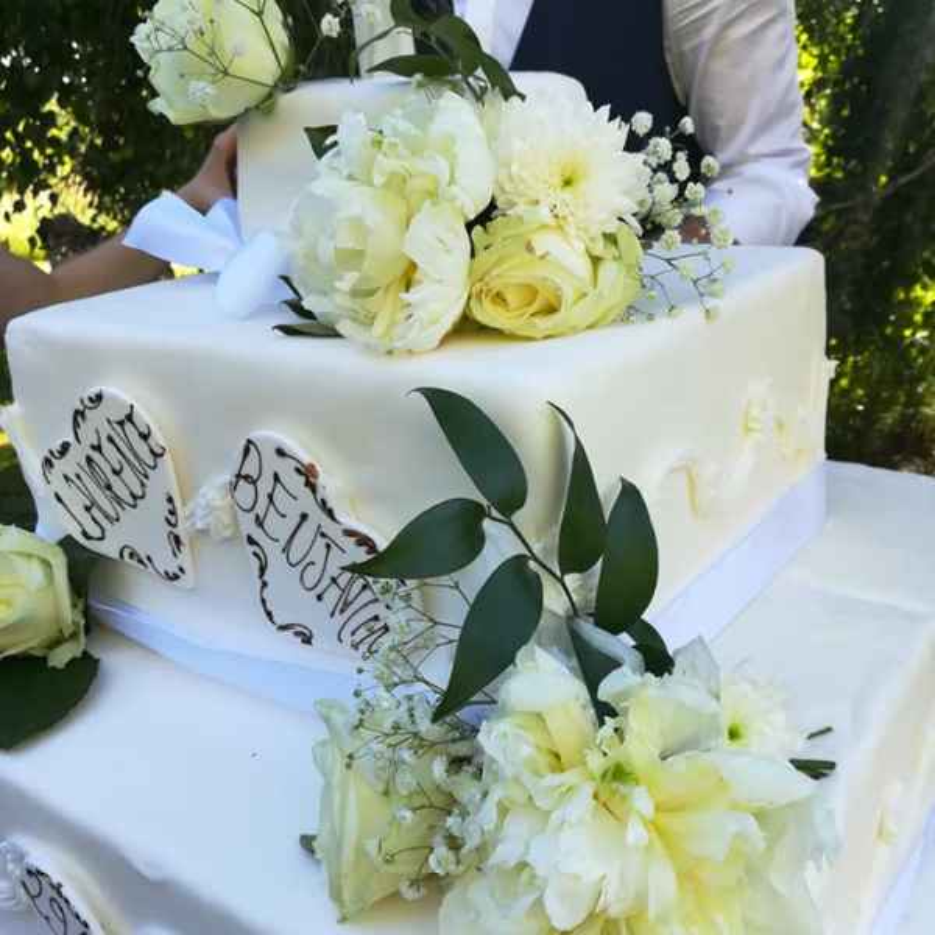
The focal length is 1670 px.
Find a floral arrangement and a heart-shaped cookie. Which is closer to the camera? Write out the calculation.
Floral arrangement: at (557, 736), depth ~ 61.9 cm
Heart-shaped cookie: at (304, 550), depth ~ 76.2 cm
Comparison: 61.9 < 76.2
Closer to the camera: floral arrangement
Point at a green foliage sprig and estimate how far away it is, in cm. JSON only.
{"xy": [519, 575], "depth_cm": 65.4}
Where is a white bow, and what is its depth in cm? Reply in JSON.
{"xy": [214, 251], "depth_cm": 87.8}
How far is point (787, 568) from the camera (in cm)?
92.1
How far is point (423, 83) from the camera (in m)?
0.763
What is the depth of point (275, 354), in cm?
74.0
